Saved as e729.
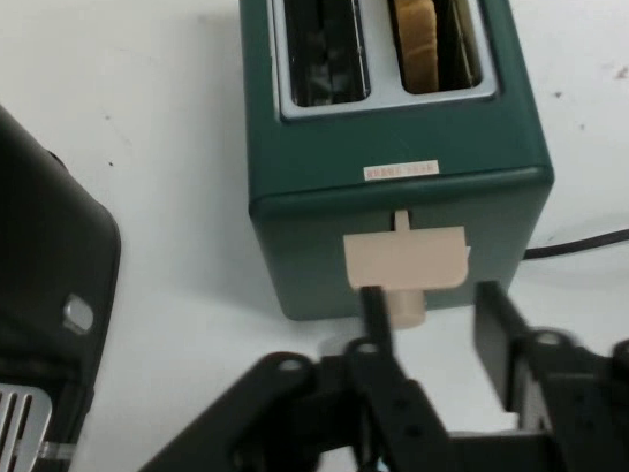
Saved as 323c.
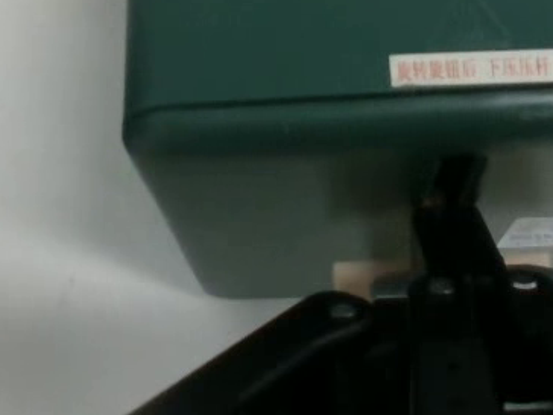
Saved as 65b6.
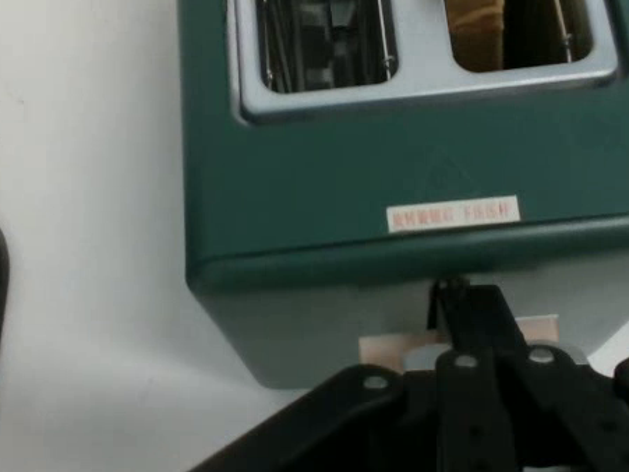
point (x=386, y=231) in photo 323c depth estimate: 22cm
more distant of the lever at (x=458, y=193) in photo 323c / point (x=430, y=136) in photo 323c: the lever at (x=458, y=193) in photo 323c
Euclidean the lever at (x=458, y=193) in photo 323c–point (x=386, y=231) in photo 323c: 3cm
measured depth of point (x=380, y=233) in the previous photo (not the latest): 22cm
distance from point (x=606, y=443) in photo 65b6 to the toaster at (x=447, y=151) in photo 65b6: 9cm
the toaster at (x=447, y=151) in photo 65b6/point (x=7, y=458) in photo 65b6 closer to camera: the toaster at (x=447, y=151) in photo 65b6
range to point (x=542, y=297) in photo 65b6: 22cm
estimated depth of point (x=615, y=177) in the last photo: 19cm
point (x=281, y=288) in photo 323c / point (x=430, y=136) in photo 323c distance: 13cm
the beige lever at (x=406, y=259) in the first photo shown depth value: 28cm
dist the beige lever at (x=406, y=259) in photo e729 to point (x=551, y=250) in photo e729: 18cm
